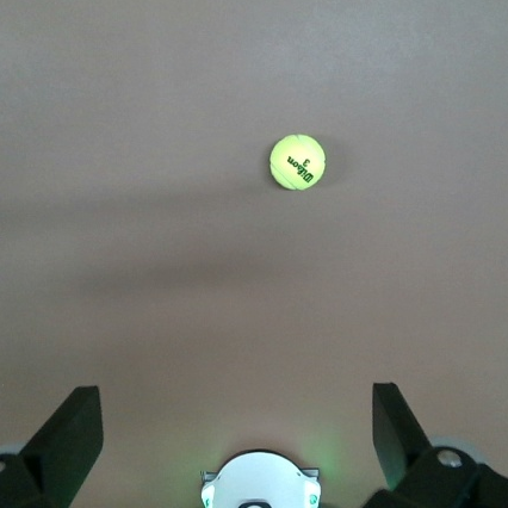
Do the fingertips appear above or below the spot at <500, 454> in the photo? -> above
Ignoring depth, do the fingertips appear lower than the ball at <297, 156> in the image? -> yes
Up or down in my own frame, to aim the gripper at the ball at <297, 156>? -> up
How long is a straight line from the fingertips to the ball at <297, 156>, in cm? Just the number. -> 41.4
